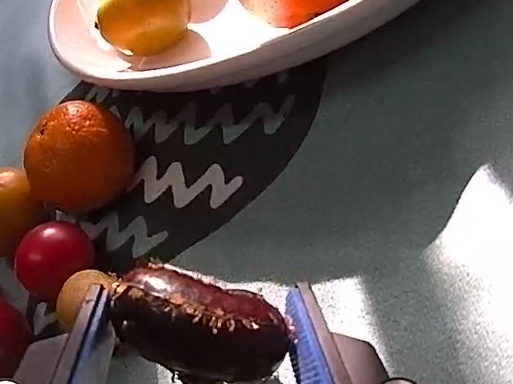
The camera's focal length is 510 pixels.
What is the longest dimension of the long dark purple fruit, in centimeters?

3.9 cm

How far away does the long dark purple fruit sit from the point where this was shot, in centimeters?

9.9 cm

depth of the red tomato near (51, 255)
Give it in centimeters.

17.3 cm

